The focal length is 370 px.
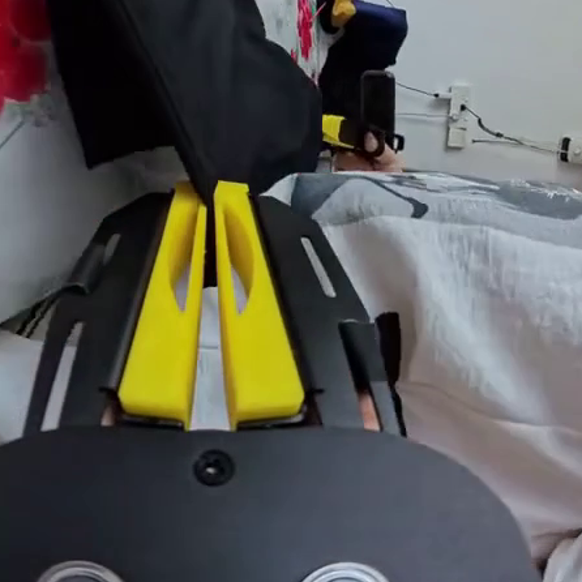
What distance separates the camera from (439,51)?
4.711 feet

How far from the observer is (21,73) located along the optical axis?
13.6 cm

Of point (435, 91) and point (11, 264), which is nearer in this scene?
point (11, 264)

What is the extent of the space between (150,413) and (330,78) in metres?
1.178

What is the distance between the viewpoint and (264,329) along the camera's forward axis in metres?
0.081

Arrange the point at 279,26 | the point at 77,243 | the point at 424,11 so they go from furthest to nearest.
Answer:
the point at 424,11 → the point at 279,26 → the point at 77,243

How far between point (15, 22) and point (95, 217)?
0.454 ft

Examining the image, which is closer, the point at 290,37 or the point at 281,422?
the point at 281,422

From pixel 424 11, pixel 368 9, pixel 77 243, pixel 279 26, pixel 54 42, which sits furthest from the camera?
pixel 424 11

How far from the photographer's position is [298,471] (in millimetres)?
57

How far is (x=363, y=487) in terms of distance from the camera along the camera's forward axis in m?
0.057

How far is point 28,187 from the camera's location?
0.164 meters

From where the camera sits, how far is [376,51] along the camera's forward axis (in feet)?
3.210

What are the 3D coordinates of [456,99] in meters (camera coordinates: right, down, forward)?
(0.824, -0.839, 1.511)

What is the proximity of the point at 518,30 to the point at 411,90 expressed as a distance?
2.113 ft

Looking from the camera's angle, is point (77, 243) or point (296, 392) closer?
point (296, 392)

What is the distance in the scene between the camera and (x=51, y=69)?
155 millimetres

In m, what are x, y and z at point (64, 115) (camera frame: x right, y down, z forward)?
(-0.137, -0.101, 0.175)

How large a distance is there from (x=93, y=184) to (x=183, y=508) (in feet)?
0.746

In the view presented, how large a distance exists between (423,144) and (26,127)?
5.951 ft

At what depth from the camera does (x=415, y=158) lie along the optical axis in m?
1.685

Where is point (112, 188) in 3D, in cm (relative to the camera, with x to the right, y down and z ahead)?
(-12.8, -7.0, 23.5)

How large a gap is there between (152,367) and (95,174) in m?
0.201
